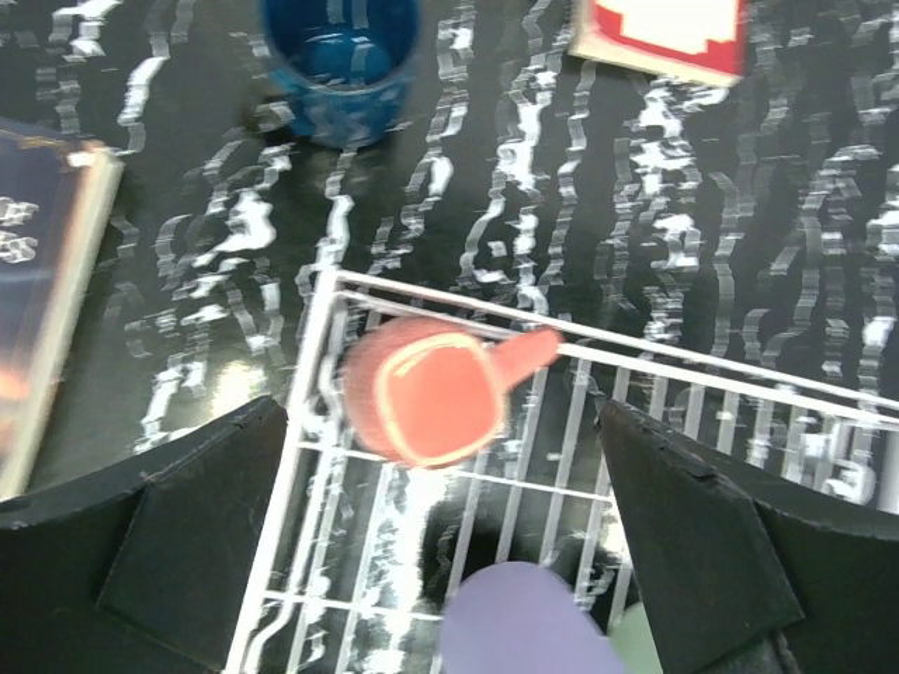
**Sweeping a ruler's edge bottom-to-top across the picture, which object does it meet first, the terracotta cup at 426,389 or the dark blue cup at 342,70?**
the terracotta cup

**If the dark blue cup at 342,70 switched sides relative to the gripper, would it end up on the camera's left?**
no

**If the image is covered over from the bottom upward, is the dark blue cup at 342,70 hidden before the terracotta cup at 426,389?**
no

